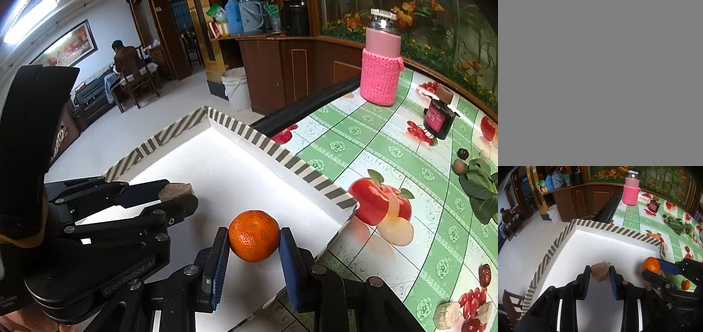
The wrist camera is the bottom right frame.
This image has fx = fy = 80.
Q: Say whether the white tray at (613, 233) sits closer to the lens than the brown cut chunk at (599, 271) does.
[A] Yes
[B] No
A: B
Q: Would you say the spot at (544, 196) is behind the tabletop at (632, 217), depth-wise, from the camera's view?
[A] Yes
[B] No
A: A
Q: How far away does the spot at (577, 291) sit from the point where this was shot?
[A] 11cm
[B] 30cm
[C] 7cm
[D] 18cm
A: C
Q: What is the distance between the camera and the spot at (632, 215)?
[A] 9cm
[B] 28cm
[C] 19cm
[D] 13cm
A: B
Q: Is the spot at (534, 250) nearer the camera than the spot at (572, 281), or is it the reverse?
[A] the spot at (534, 250)
[B] the spot at (572, 281)
A: B
